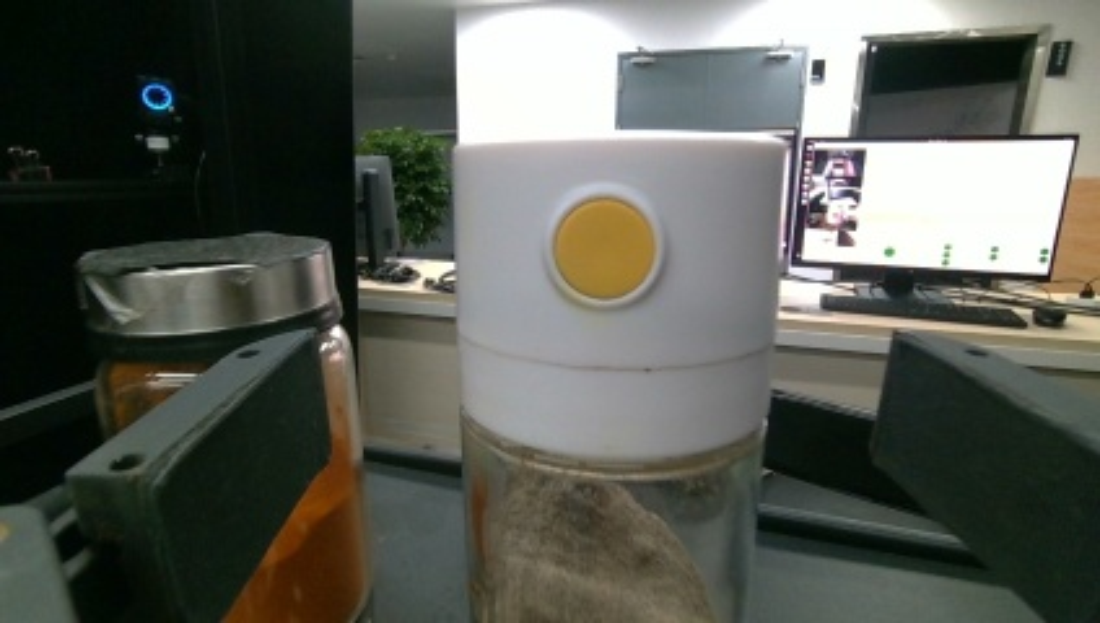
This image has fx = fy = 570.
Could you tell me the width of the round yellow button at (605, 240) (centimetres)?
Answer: That'd be about 1.6 cm.
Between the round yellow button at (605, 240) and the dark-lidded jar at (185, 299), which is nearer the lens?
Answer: The round yellow button is nearer.
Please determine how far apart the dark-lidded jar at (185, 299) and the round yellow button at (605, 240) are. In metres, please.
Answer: roughly 0.101 m
